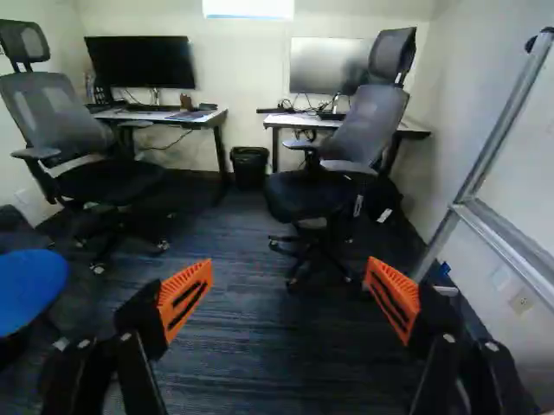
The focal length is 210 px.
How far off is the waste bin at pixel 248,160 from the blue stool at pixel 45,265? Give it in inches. approximately 63.0 in
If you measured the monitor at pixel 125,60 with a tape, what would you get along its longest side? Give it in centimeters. approximately 78.9 cm
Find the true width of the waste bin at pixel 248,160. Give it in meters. approximately 0.308 m
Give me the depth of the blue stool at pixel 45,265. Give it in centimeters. approximately 61.2 cm
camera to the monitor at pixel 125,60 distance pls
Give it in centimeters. approximately 161.2 cm
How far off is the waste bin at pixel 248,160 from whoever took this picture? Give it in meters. approximately 2.003 m
